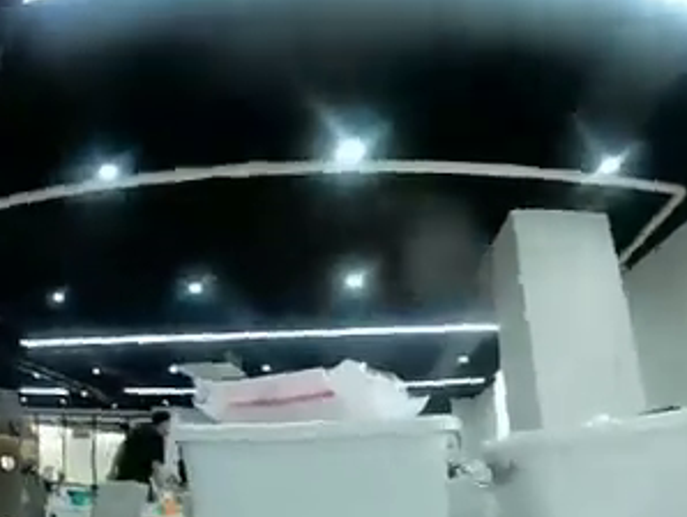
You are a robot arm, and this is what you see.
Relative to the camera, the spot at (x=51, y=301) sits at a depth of 15.7ft.
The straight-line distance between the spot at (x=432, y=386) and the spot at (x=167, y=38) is 15.2ft.
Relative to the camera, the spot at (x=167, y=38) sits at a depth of 7.8ft.
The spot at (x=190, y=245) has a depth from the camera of 13.5ft.
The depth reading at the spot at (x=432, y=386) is 18.1ft.
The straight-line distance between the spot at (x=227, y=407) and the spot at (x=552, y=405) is 7.9ft.
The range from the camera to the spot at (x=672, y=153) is 9.1ft.
